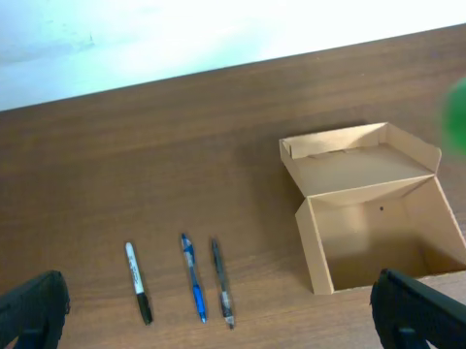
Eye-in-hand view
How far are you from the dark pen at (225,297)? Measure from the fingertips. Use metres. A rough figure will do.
Around 0.44 m to the dark pen at (225,297).
